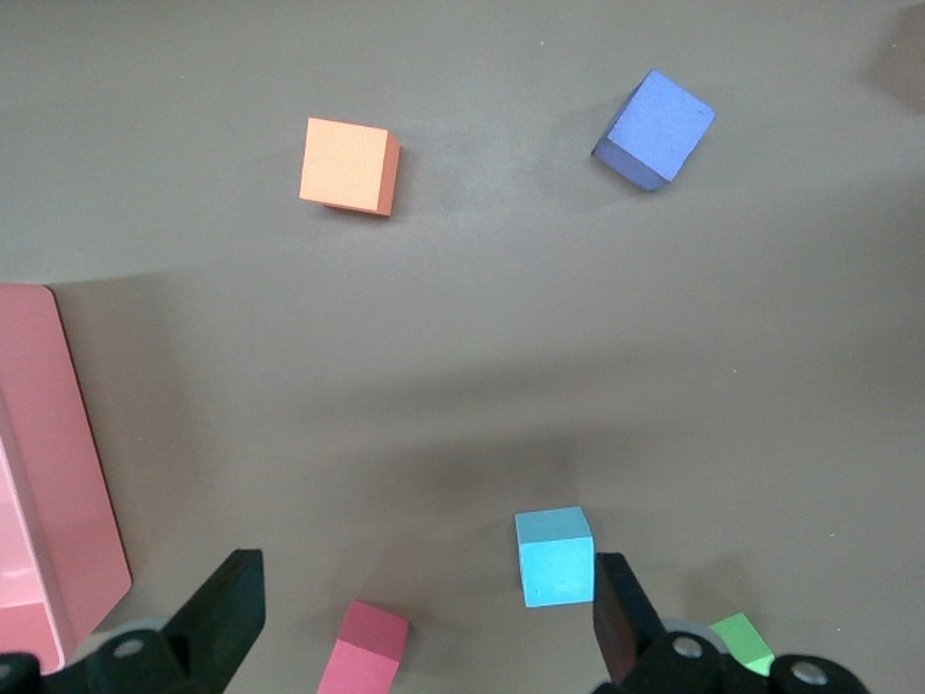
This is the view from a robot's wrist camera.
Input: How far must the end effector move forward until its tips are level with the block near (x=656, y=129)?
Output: Something like 26.5 cm.
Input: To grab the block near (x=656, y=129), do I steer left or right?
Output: Going by the photo, right.
